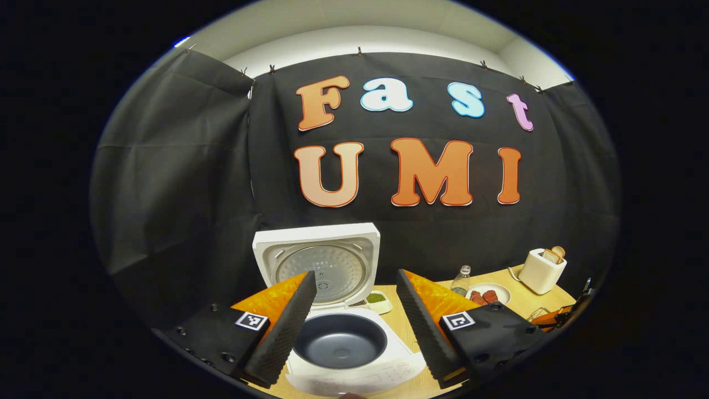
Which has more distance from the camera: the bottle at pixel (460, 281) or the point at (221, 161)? The farther one is the point at (221, 161).
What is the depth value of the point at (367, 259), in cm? The depth is 32.8 centimetres.
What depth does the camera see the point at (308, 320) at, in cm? About 31.0 centimetres from the camera.
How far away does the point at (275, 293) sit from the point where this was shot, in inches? Depth: 3.9 inches.
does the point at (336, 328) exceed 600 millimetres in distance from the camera No
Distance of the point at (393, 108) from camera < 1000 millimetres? Yes
